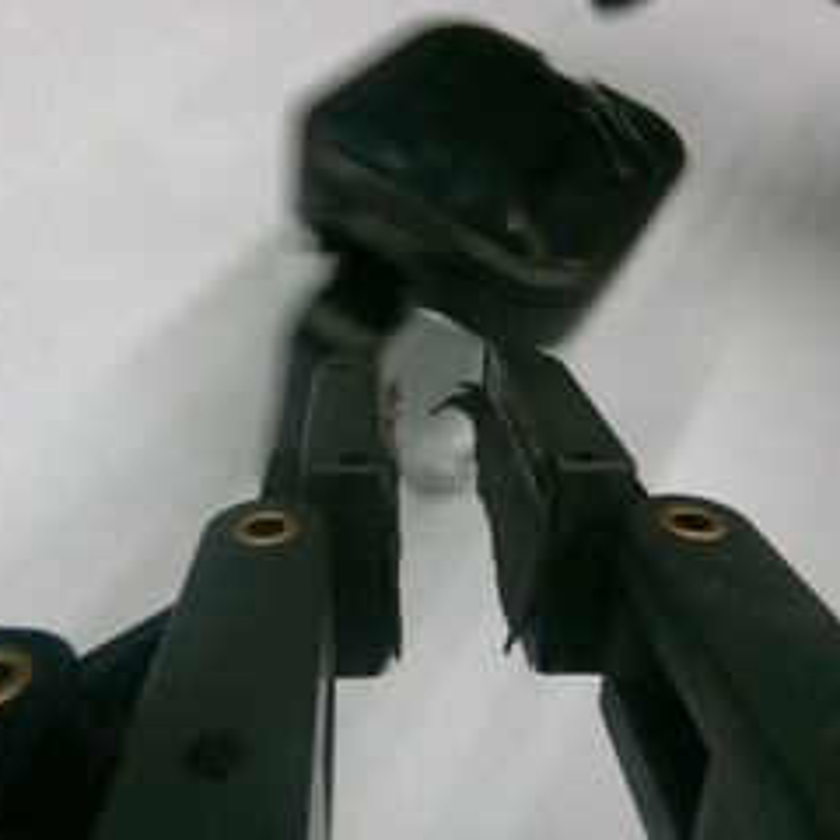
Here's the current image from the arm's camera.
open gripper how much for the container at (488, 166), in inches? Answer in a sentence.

The container at (488, 166) is approximately 2.7 inches in width.

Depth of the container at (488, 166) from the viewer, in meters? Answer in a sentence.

Measured from the camera, the container at (488, 166) is 0.153 meters away.

